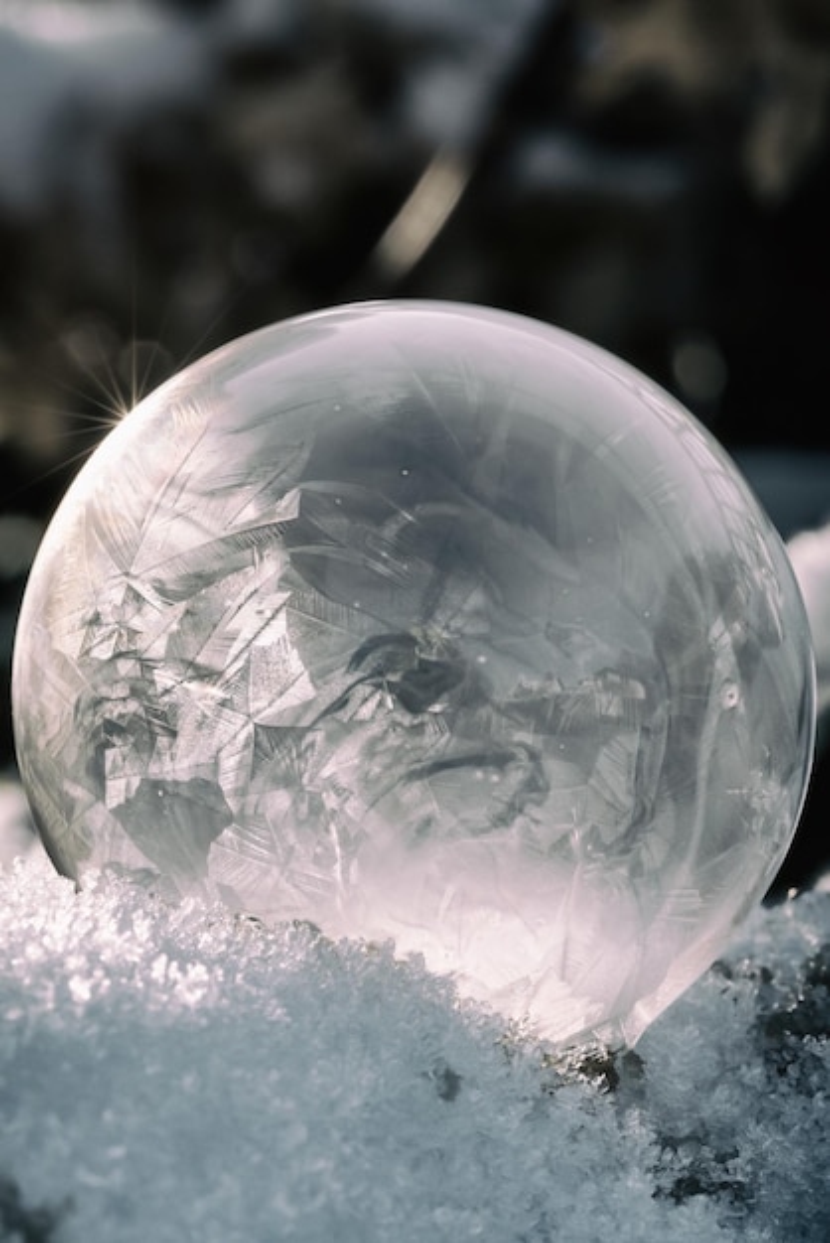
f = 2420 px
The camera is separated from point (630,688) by 8.1 inches.
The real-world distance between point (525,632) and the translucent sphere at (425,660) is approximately 0.3 inches.
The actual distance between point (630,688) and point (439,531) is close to 0.8 inches.
